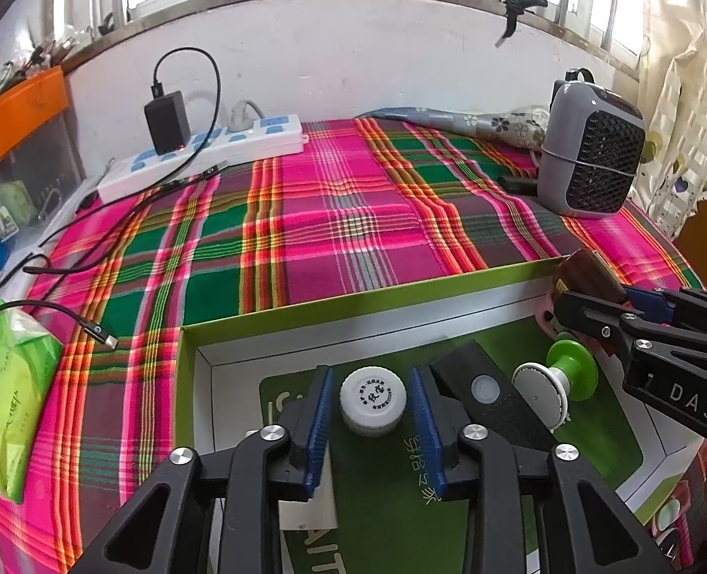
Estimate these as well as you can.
quick check: the spot at pixel (330,33) or the black charger near (167,123) closer to cam?
The black charger near (167,123) is closer to the camera.

Say which is more distant from the camera: the spot at pixel (368,135) or the spot at pixel (352,551).
The spot at pixel (368,135) sits farther back.

is the spot at pixel (156,181) behind the spot at pixel (617,259) depth-wise
Answer yes or no.
Yes.

How far is the spot at pixel (425,275) from me, looking through this camera?
Roughly 7.3in from the viewpoint.

What's the distance from my viewpoint to the spot at pixel (591,123)?
Somewhere near 6.4in.

